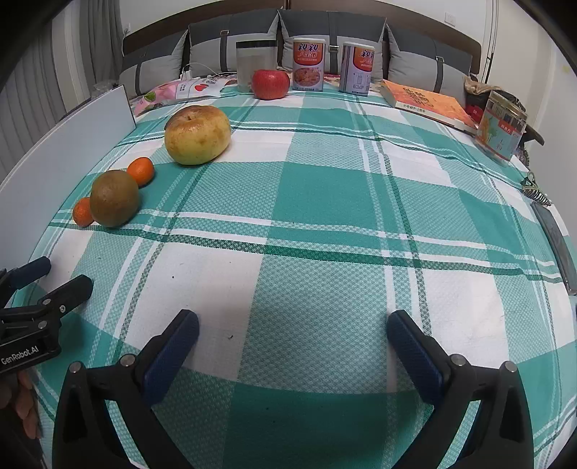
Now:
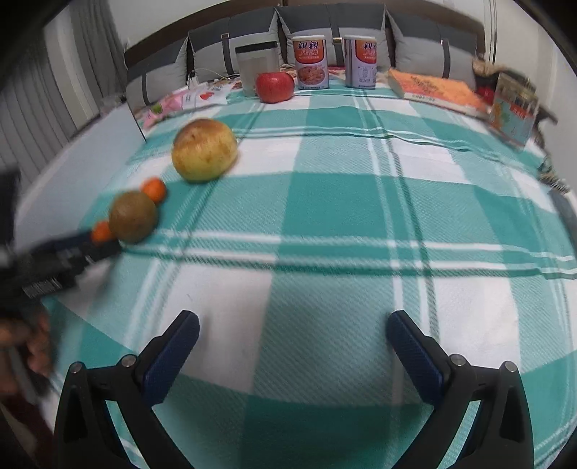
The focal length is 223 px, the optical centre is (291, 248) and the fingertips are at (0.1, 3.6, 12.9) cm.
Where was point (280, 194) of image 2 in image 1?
[272, 182]
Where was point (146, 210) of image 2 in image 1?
[129, 193]
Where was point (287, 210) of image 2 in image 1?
[278, 197]
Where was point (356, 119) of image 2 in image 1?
[348, 121]
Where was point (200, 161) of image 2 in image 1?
[194, 143]
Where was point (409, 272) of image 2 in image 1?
[400, 263]
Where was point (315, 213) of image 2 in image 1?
[306, 201]
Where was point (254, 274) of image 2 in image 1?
[242, 255]
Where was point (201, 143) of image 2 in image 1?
[197, 125]
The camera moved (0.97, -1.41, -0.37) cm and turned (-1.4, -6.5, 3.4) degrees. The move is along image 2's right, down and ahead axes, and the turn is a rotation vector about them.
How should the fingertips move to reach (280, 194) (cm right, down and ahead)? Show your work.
In image 1: (272, 182)
Lens distortion: too large to triangulate
Depth ≈ 18.1 cm
Right of the camera = (x - centre x) * depth / focal length = (280 - 291) * 18.1 / 223 = -0.9 cm
Down from the camera = (y - centre y) * depth / focal length = (194 - 248) * 18.1 / 223 = -4.4 cm
From the fingertips = (right, down, depth) - fingertips = (-0.9, -4.4, 18.1) - (0.1, 3.6, 12.9) = (-1.0, -8.0, 5.2) cm
Would the fingertips close on that exact spot? no
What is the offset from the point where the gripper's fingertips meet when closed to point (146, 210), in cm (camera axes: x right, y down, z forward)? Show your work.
In image 1: (129, 193)
Lens distortion: too large to triangulate
Depth ≈ 16.1 cm
Right of the camera ≈ -12.6 cm
Down from the camera ≈ -3.3 cm
From the fingertips = (right, down, depth) - fingertips = (-12.6, -3.3, 16.1) - (0.1, 3.6, 12.9) = (-12.7, -6.9, 3.2) cm
Would the fingertips close on that exact spot? no
